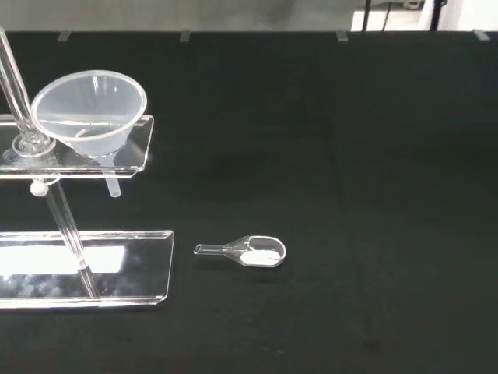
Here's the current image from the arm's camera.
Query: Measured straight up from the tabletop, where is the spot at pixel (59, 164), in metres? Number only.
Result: 0.180
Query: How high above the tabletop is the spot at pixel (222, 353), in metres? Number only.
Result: 0.000
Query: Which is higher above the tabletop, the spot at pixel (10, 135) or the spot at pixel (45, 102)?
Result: spot at pixel (45, 102)
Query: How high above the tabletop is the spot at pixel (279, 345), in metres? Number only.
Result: 0.000
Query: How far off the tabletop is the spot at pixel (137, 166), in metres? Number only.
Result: 0.182
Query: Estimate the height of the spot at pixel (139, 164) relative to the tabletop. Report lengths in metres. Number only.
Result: 0.182
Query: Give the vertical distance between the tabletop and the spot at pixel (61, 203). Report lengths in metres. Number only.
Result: 0.110
